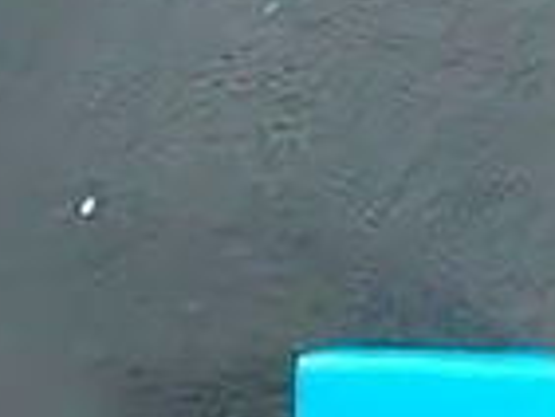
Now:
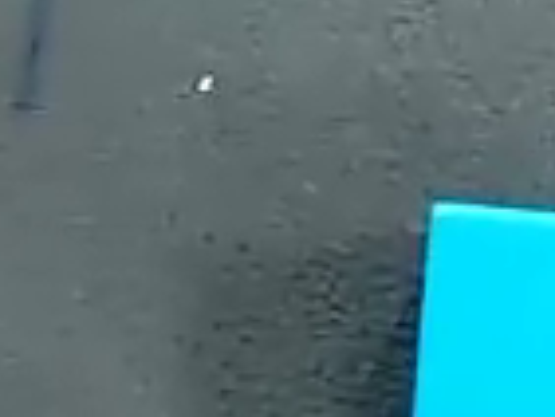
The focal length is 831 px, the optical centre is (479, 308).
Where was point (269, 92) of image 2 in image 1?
[151, 210]
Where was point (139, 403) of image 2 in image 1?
out of view
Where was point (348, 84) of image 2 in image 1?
[228, 198]
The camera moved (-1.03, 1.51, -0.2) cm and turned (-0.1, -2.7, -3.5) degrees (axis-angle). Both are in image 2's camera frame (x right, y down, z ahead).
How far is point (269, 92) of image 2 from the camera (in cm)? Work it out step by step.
Same point in image 1: (151, 210)
Lens distortion: too large to triangulate
Depth: about 11.9 cm
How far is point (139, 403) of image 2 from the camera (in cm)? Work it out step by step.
Same point in image 1: out of view, so can't triangulate
Depth: about 11.7 cm
